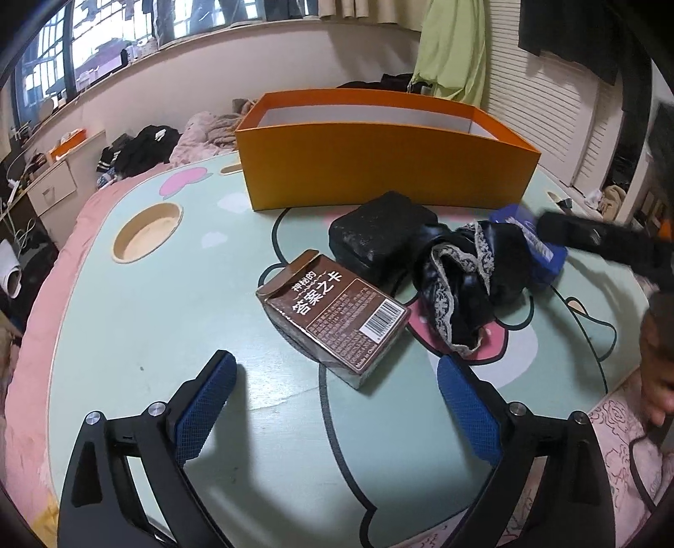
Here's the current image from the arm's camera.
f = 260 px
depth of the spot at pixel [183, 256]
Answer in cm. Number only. 16.3
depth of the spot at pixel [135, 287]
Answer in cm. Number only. 14.4
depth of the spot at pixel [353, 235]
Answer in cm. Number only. 12.5
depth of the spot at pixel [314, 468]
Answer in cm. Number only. 8.6
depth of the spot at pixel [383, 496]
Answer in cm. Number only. 7.7
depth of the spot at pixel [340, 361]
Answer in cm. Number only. 9.5
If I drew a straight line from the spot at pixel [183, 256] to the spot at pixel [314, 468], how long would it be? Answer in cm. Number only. 16.0
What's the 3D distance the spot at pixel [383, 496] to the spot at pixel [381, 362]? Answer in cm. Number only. 6.1
